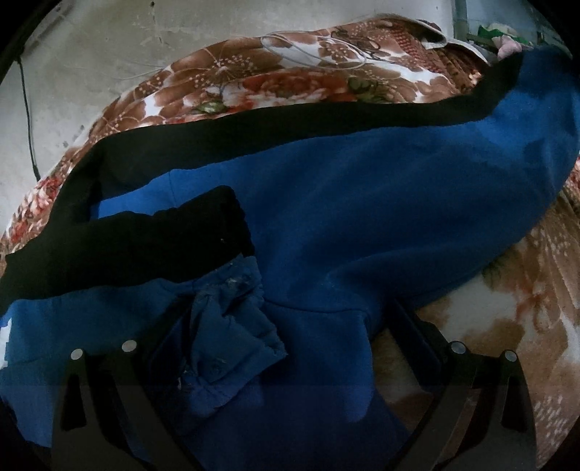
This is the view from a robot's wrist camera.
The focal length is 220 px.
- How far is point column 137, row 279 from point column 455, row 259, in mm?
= 183
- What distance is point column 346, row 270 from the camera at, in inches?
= 4.1
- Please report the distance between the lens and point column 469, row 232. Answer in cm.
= 10.4
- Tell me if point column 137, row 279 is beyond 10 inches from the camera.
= no
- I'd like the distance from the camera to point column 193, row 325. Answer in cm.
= 9.1
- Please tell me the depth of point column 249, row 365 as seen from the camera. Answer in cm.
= 8.1
